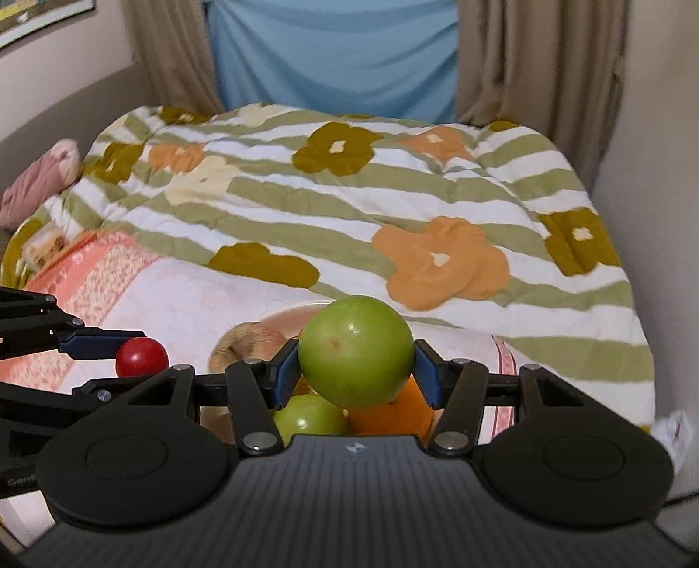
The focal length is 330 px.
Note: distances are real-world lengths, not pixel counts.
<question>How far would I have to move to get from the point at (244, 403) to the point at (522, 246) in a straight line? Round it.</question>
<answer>around 68 cm</answer>
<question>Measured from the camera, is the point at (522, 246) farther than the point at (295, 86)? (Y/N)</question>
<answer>N</answer>
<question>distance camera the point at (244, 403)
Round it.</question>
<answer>around 7 cm</answer>
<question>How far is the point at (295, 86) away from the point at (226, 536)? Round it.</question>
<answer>around 161 cm</answer>
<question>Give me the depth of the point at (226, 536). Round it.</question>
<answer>around 3 cm</answer>
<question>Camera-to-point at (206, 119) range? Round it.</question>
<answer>around 133 cm</answer>
